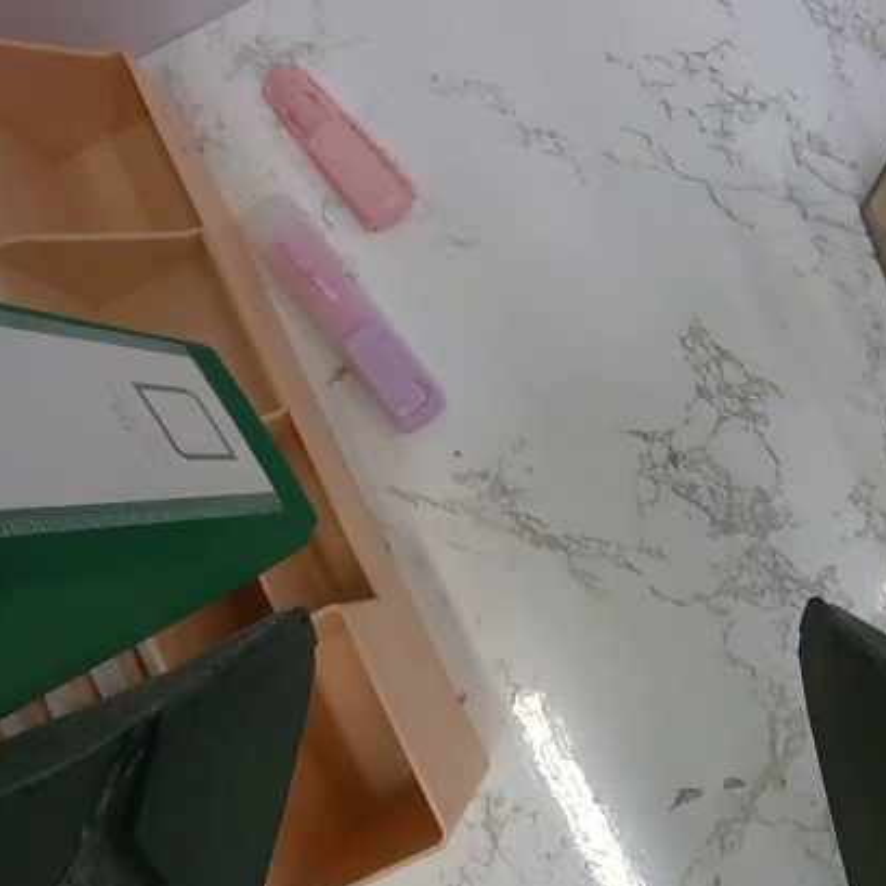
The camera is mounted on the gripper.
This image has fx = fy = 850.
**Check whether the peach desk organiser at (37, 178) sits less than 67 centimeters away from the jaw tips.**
yes

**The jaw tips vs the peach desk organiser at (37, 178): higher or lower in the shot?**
lower

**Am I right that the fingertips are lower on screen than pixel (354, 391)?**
yes

